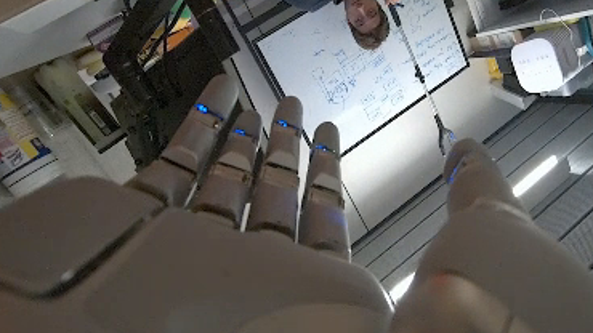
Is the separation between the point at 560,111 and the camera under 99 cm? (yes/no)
no

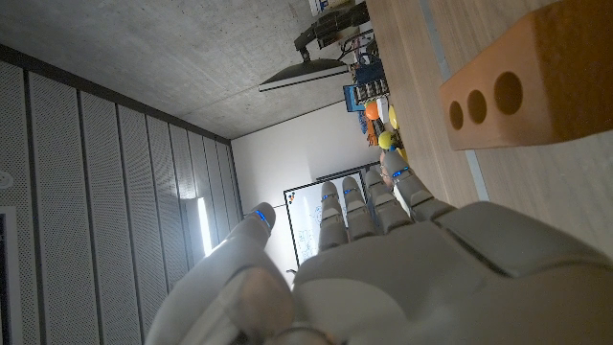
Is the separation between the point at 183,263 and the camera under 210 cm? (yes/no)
yes

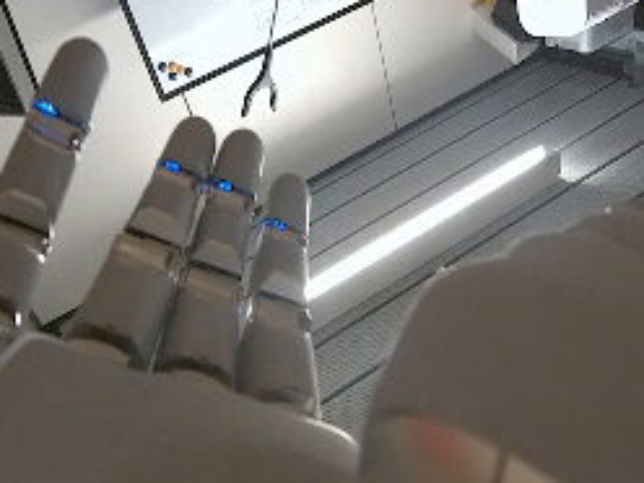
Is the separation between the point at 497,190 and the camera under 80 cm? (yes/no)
no

